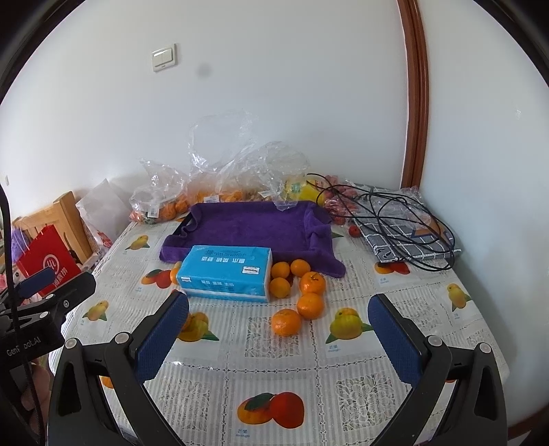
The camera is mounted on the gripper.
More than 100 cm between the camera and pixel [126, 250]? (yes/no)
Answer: no
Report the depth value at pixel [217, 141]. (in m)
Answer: Around 0.468 m.
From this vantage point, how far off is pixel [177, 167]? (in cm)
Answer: Roughly 64.7 cm.
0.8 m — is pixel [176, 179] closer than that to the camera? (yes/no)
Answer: yes
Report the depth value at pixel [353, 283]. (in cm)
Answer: Somewhere near 36.2 cm.
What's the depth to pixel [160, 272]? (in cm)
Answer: Estimated at 40.6 cm.
